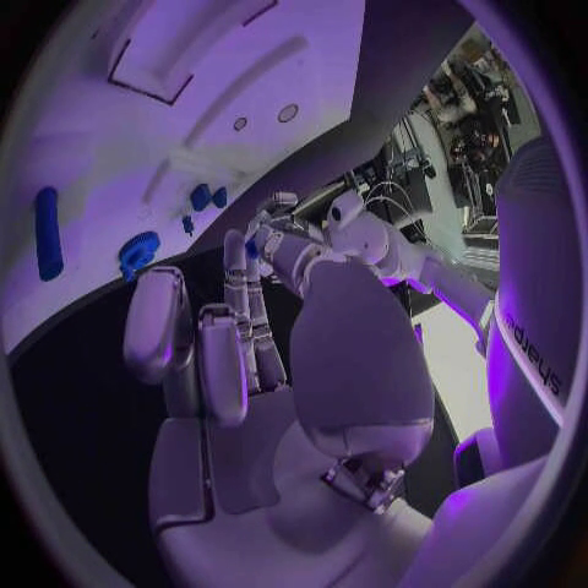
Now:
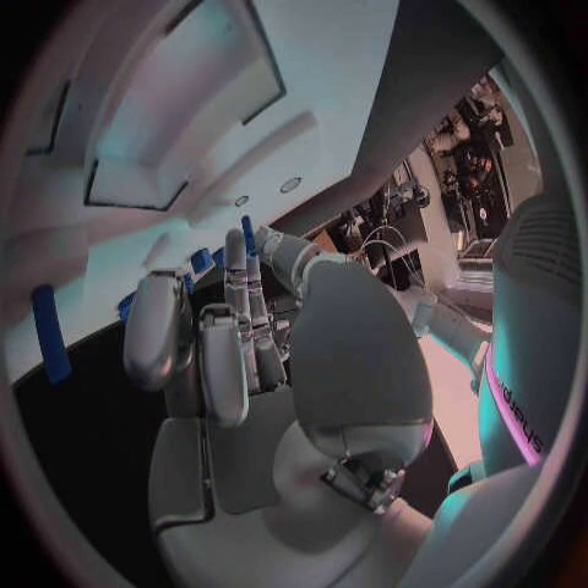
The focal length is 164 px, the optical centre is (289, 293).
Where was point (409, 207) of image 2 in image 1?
[414, 176]
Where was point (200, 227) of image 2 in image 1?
[201, 153]
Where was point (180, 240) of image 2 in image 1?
[181, 169]
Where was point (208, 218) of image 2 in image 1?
[208, 141]
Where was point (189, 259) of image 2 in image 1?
[189, 196]
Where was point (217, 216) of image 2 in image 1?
[217, 140]
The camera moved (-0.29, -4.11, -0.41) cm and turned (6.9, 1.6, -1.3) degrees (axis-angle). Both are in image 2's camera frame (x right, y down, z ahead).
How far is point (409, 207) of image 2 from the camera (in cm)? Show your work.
In image 1: (414, 176)
Lens distortion: too large to triangulate
Depth: about 112.0 cm
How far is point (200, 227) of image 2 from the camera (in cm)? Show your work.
In image 1: (201, 153)
Lens distortion: too large to triangulate
Depth: about 12.1 cm
